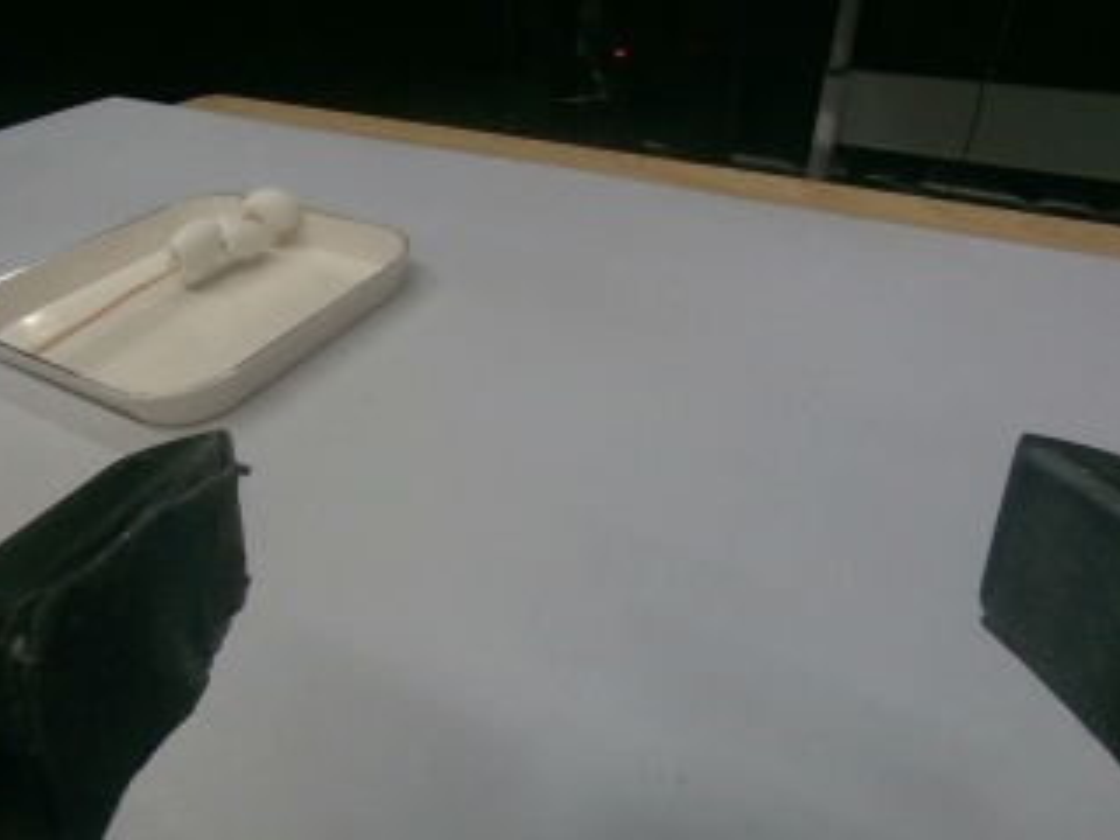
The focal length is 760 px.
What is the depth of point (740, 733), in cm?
17.4
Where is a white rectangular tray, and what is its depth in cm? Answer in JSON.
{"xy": [187, 348], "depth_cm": 31.1}
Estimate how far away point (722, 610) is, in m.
0.201
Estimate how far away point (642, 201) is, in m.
0.421
